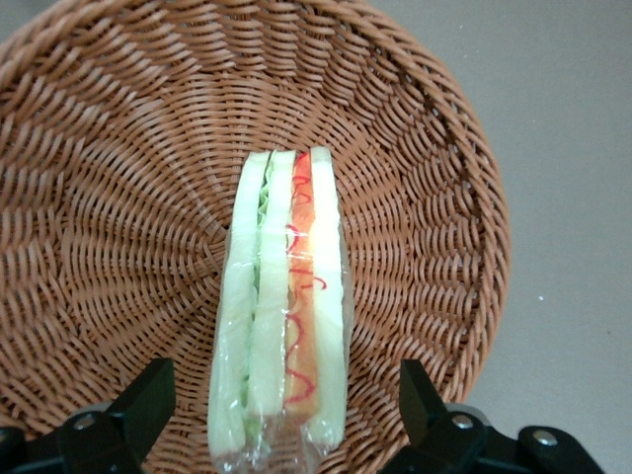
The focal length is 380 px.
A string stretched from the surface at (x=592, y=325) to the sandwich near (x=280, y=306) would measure 255mm.
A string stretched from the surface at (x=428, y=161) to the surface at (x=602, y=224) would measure 155mm.
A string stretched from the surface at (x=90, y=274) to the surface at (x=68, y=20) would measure 134mm.
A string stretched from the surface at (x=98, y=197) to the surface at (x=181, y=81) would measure 85mm.
